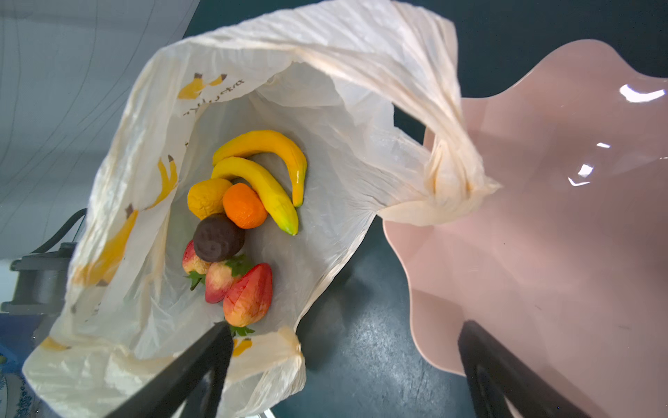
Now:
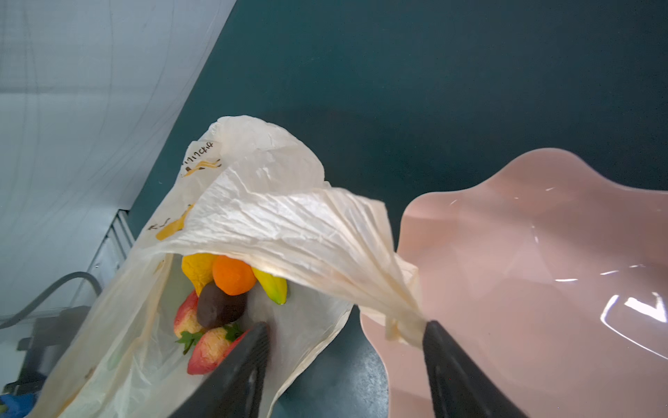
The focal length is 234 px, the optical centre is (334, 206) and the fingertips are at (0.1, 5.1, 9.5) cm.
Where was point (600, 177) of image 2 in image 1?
[631, 69]
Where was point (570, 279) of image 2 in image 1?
[583, 183]
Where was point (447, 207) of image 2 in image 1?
[473, 114]
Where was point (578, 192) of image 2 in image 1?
[604, 92]
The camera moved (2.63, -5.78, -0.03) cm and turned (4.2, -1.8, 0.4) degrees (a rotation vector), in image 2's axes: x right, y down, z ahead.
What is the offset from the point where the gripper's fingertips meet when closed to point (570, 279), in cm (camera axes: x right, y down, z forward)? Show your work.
In image 1: (583, 183)
Lens distortion: small, but non-square pixels can throw off triangulation
Depth: about 18.5 cm
Right of the camera: about 18.7 cm
Down from the camera: about 5.4 cm
Offset = (right, down, depth) - fingertips = (18.7, 5.4, 18.5) - (0.1, 5.1, 9.5) = (18.6, 0.3, 9.0) cm
Would the fingertips close on that exact spot? no
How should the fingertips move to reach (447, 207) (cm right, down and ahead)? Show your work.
In image 1: (473, 114)
Lens distortion: small, but non-square pixels can throw off triangulation
Depth: about 20.2 cm
Right of the camera = (x - centre x) * depth / focal length = (447 - 334) * 20.2 / 234 = 9.8 cm
Down from the camera = (y - centre y) * depth / focal length = (207 - 206) * 20.2 / 234 = 0.1 cm
Offset = (right, down, depth) - fingertips = (9.8, 0.1, 20.2) - (0.1, 5.1, 9.5) = (9.7, -5.0, 10.7) cm
Would the fingertips close on that exact spot? no
